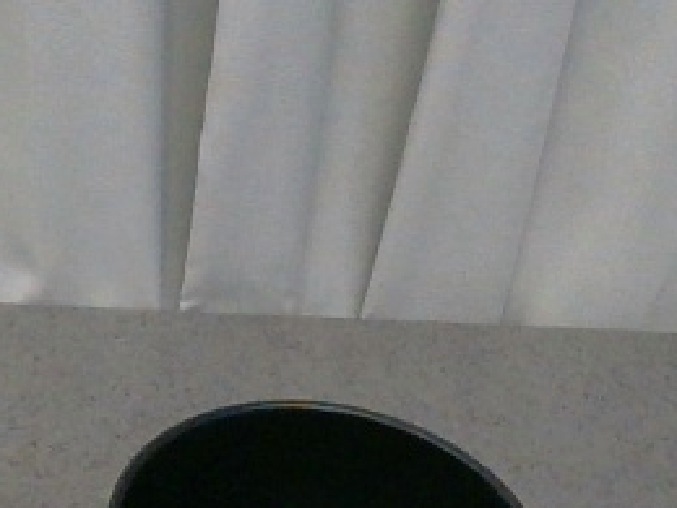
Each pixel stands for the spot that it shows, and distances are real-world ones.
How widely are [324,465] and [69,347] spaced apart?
234 mm

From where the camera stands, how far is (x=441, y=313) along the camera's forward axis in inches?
29.04

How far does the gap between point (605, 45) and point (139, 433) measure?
1.197 ft

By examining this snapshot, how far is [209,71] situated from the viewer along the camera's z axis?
61.4cm

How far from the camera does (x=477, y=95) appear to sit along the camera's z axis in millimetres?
654

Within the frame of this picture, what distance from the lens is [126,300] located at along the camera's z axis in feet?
2.261

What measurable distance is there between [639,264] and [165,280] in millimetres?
320

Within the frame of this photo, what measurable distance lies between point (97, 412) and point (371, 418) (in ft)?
0.634

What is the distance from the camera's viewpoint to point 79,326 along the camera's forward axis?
0.665 metres

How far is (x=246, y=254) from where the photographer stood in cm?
68.7

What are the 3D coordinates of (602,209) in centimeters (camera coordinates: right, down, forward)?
(17.0, -2.6, 72.3)

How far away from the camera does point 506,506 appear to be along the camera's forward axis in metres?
0.425

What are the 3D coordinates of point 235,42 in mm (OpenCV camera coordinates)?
(-59, -118, 605)

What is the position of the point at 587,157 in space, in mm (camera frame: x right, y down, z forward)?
(155, -59, 707)

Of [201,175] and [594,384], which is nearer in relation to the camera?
[201,175]

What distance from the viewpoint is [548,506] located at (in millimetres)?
571

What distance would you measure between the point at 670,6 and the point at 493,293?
203 millimetres

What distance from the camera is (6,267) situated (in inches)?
26.46

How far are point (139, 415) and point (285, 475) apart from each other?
141mm
